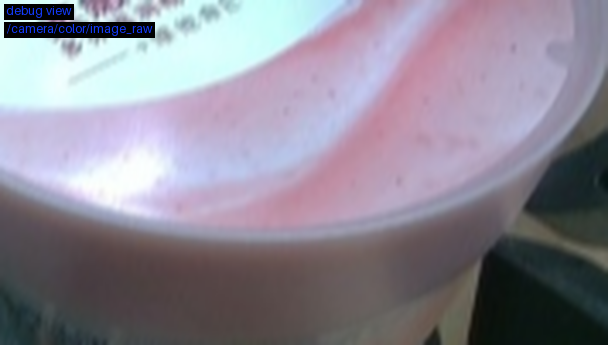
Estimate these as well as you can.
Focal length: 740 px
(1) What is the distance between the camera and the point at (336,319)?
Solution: Around 7.6 cm
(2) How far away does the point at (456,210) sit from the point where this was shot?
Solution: Around 7.1 cm
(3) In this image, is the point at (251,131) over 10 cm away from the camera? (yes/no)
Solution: No
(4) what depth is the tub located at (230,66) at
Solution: Around 7.7 cm
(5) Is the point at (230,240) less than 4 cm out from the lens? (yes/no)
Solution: No
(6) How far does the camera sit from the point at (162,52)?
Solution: Around 7.7 cm
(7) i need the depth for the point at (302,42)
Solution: Around 8.1 cm
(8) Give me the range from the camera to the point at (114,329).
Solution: Around 7.5 cm
